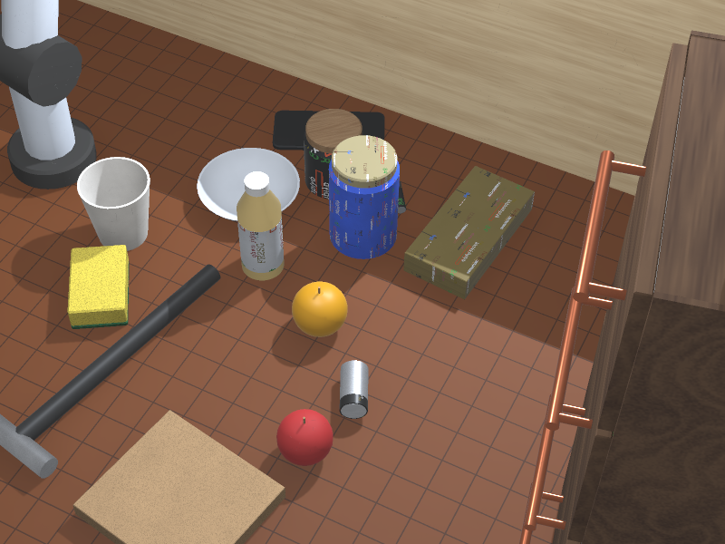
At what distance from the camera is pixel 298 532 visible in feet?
4.60

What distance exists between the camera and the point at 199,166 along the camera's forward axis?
1.77 m

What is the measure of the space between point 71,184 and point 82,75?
22.8cm

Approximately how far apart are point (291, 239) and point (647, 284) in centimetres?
92.3

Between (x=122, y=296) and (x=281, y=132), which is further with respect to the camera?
(x=281, y=132)

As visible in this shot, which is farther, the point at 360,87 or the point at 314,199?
the point at 360,87

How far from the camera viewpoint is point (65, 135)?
171.0 cm

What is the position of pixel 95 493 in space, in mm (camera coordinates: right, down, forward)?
(-293, 243, 1406)

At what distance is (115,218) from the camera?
5.255 ft

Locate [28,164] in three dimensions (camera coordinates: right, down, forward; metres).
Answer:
(-0.447, -0.144, 1.717)

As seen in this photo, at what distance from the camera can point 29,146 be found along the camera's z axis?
5.616 ft

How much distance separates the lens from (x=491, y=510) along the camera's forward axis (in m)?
1.42

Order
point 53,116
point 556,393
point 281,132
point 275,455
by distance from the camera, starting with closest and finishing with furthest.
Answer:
point 556,393
point 275,455
point 53,116
point 281,132

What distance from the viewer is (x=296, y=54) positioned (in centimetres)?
200.5

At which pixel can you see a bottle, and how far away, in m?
(260, 228), 1.561 m

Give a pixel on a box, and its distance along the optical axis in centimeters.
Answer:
(179, 491), 140.9 centimeters

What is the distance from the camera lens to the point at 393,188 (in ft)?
5.19

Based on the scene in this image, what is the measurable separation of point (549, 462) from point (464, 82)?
2.133 ft

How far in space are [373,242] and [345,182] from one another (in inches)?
4.17
